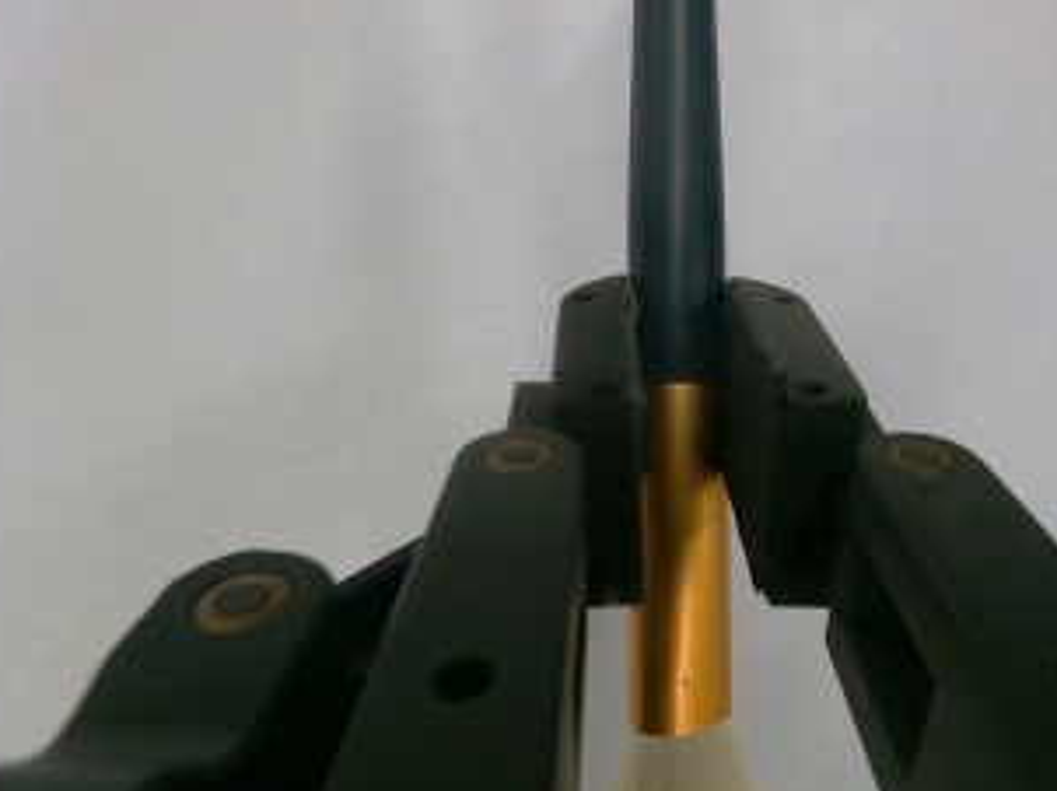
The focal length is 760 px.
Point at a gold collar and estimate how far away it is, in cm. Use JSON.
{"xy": [677, 575], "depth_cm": 10.4}
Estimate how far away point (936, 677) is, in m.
0.06
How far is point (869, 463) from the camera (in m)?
0.08
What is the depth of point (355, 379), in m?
0.15
